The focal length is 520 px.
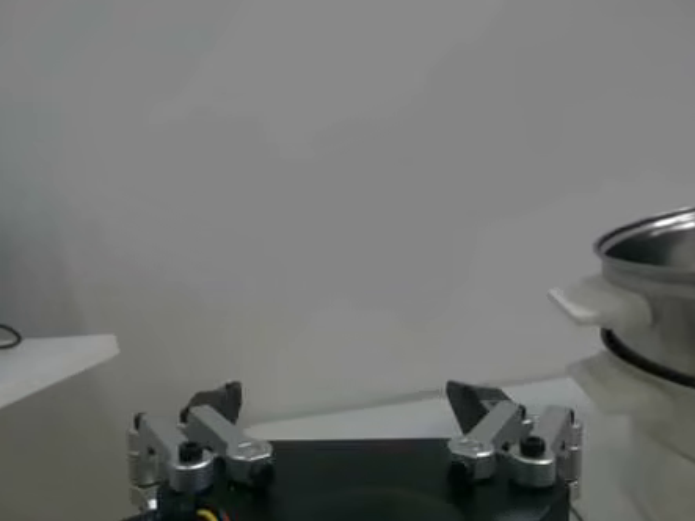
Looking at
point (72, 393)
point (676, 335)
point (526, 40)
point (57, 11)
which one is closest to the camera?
point (676, 335)

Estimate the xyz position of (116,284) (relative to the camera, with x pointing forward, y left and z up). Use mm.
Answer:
(741, 341, -36)

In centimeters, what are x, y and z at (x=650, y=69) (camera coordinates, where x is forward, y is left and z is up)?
(63.1, -35.3, 22.2)

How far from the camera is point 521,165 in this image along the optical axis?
2.170ft

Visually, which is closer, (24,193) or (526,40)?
(526,40)

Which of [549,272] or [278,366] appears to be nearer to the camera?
[549,272]

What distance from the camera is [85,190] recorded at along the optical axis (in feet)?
2.383

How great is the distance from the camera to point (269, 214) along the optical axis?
703 millimetres

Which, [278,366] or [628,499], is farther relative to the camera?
[278,366]

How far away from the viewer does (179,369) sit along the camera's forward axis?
75.0 centimetres

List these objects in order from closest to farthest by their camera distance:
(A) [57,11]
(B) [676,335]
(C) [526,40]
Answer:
(B) [676,335]
(C) [526,40]
(A) [57,11]

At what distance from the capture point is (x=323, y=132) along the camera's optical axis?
2.232ft

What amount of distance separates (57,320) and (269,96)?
0.465m

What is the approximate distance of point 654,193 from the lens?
25.65 inches

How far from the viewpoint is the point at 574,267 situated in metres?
0.674

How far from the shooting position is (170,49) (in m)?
0.687

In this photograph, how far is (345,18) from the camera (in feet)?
2.159

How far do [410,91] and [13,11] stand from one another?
568mm

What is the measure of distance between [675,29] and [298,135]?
0.456m

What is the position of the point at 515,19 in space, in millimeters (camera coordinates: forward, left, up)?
(638, -199, 288)

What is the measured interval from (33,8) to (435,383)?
76.4cm

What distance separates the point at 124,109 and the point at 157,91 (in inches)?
2.15

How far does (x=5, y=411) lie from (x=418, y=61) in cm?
82.1
